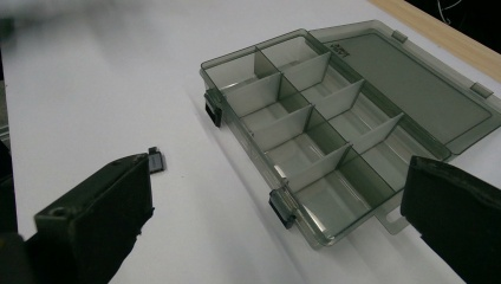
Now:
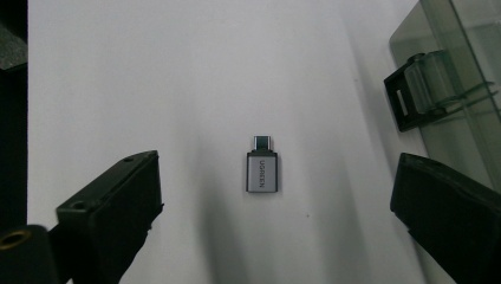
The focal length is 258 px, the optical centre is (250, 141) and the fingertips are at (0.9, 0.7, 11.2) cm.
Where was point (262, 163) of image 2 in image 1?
[153, 157]
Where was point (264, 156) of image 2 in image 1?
[153, 154]
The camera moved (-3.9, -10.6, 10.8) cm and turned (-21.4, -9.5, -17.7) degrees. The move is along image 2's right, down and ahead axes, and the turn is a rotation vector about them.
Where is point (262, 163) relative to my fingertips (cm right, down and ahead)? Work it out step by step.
Match in image 1: (153, 157)
Lens distortion: small
Corrected for the turn = (153, 157) rotated by (21.4, 9.5, 17.7) degrees = (209, 36)
Disparity in y = 36 - 163 = -127 px
Pixels from centre = 36 - 141 = -105 px
Depth = (focal length * move down - pixels from centre * move ahead) / disparity = (258 * (-10.6) - (-105) * 10.8) / (-127) = (-2734.8 - (-1134)) / (-127) = -1600.8 / (-127) = 12.6 cm
Right of the camera = (x - centre x) * depth / focal length = (262 - 250) * 12.6 / 258 = 0.6 cm
Down from the camera = (y - centre y) * depth / focal length = (163 - 141) * 12.6 / 258 = 1.1 cm
Offset = (right, down, depth) - fingertips = (0.6, 1.1, 12.6) - (0.9, 0.7, 11.2) = (-0.3, 0.4, 1.4) cm
Between the fingers? maybe
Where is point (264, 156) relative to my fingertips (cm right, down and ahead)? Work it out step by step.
Match in image 1: (153, 154)
Lens distortion: small
Corrected for the turn = (153, 154) rotated by (21.4, 9.5, 17.7) degrees = (210, 33)
Disparity in y = 33 - 156 = -123 px
Pixels from centre = 33 - 141 = -108 px
Depth = (focal length * move down - pixels from centre * move ahead) / disparity = (258 * (-10.6) - (-108) * 10.8) / (-123) = (-2734.8 - (-1166.4)) / (-123) = -1568.4 / (-123) = 12.8 cm
Right of the camera = (x - centre x) * depth / focal length = (264 - 250) * 12.8 / 258 = 0.7 cm
Down from the camera = (y - centre y) * depth / focal length = (156 - 141) * 12.8 / 258 = 0.7 cm
Offset = (right, down, depth) - fingertips = (0.7, 0.7, 12.8) - (0.9, 0.7, 11.2) = (-0.2, 0.0, 1.6) cm
Between the fingers? maybe
